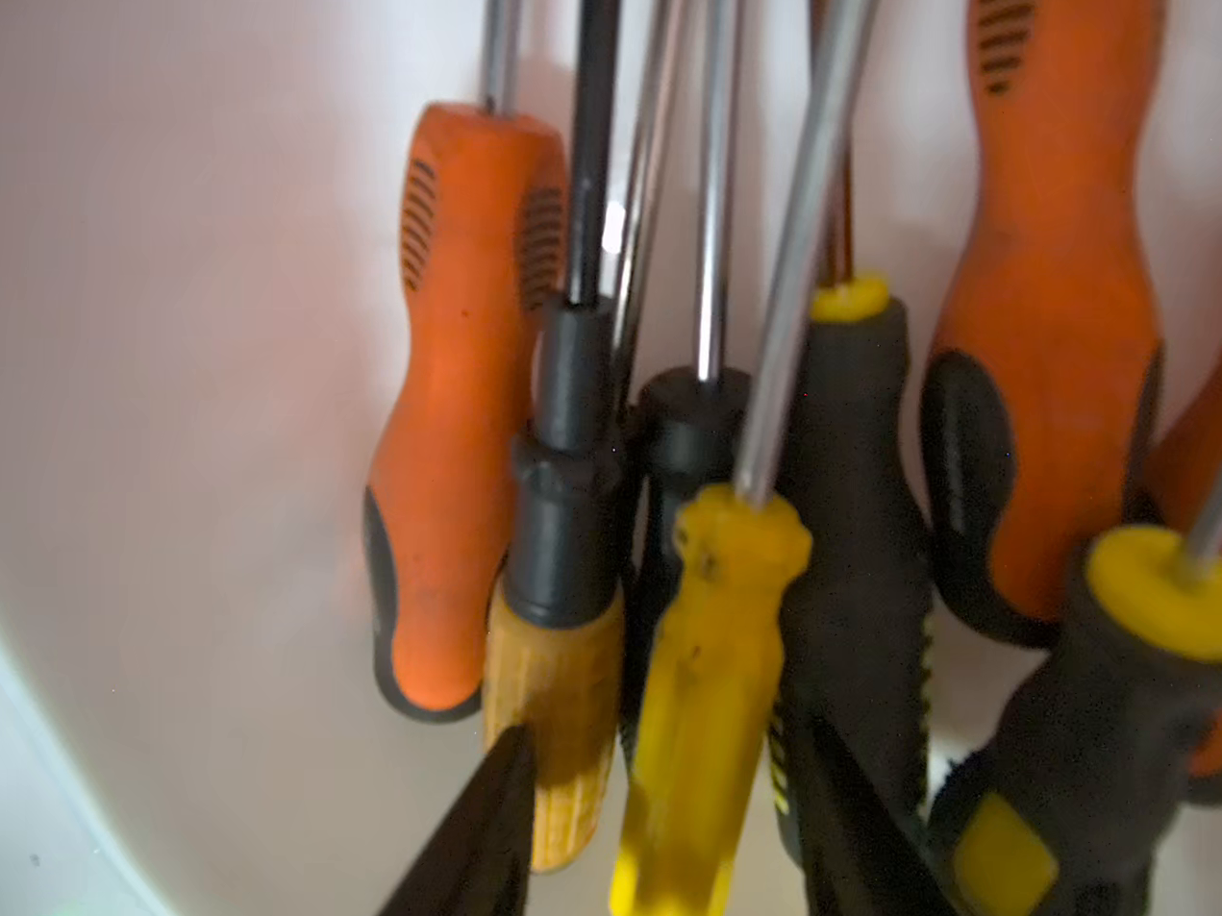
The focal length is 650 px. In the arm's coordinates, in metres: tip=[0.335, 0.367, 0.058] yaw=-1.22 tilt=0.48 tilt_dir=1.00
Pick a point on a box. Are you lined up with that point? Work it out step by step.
Box: at (80, 266)
Spot straight below the gripper: (685, 760)
Error right in the image ≈ -0.058 m
Error up in the image ≈ 0.065 m
Image right, in the arm's axes = (cos(yaw), sin(yaw)) = (cos(-1.22), sin(-1.22)) = (0.344, -0.939)
Image up, in the arm's axes = (-sin(yaw), cos(yaw)) = (0.939, 0.344)
Move = error right × image right + error up × image up = -0.058 × (0.344, -0.939) + 0.065 × (0.939, 0.344) = (0.041, 0.077) m
New position = tip + move = (0.335, 0.367) + (0.041, 0.077) = (0.376, 0.444) m
Length of the move = √(0.041² + 0.077²) = 0.087 m
Lined up (within 0.02 m)? 0.087 ≥ 0.02, so no
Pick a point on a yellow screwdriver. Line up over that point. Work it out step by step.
Yellow screwdriver: at (721, 615)
Spot straight below the gripper: (685, 760)
Error right in the image ≈ 0.007 m
Error up in the image ≈ 0.026 m
Image right, in the arm's axes = (cos(yaw), sin(yaw)) = (cos(-1.22), sin(-1.22)) = (0.344, -0.939)
Image up, in the arm's axes = (-sin(yaw), cos(yaw)) = (0.939, 0.344)
Move = error right × image right + error up × image up = 0.007 × (0.344, -0.939) + 0.026 × (0.939, 0.344) = (0.027, 0.002) m
New position = tip + move = (0.335, 0.367) + (0.027, 0.002) = (0.362, 0.369) m
Length of the move = √(0.027² + 0.002²) = 0.027 m
Lined up before moving (within 0.02 m)? 0.027 ≥ 0.02, so no
